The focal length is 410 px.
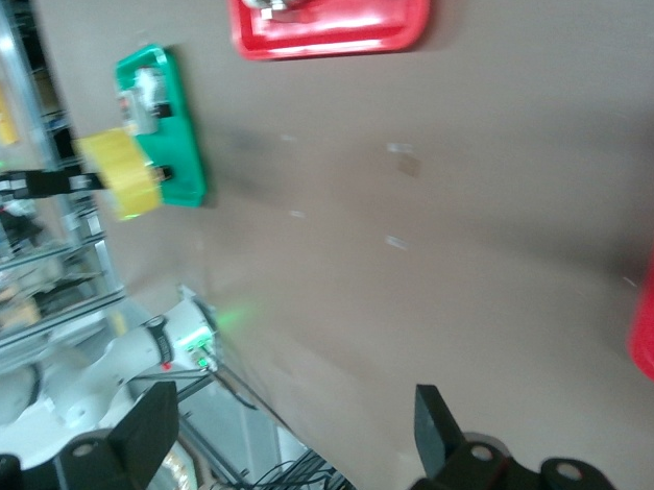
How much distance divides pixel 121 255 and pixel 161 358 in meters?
0.635

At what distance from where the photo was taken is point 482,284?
492mm

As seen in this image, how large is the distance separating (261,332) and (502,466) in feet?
2.889

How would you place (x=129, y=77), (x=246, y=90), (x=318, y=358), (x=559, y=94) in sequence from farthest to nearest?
(x=129, y=77), (x=318, y=358), (x=246, y=90), (x=559, y=94)

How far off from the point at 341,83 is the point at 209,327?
32.72 inches

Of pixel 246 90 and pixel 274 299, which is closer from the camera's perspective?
pixel 246 90

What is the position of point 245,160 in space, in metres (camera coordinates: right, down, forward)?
(-0.153, -0.159, 0.757)

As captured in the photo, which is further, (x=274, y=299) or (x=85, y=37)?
(x=85, y=37)

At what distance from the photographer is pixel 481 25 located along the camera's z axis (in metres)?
0.396

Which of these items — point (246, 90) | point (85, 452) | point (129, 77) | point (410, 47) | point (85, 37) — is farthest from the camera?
point (85, 37)

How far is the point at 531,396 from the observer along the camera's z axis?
1.625ft

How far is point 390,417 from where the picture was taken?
2.324ft

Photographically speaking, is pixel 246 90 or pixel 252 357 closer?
pixel 246 90

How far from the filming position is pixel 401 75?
1.557 feet

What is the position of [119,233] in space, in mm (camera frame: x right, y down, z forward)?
(-763, -44, 1475)

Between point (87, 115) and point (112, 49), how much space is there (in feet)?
1.228

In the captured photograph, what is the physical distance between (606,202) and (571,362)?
18.6 centimetres

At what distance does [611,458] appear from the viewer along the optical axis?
450 millimetres

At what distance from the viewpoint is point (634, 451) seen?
43.0 centimetres

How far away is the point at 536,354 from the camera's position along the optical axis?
0.473m

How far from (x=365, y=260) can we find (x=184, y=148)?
52.2cm

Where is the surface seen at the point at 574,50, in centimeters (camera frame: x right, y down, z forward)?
(21.6, -17.0, 35.0)

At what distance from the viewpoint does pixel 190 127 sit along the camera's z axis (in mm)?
848
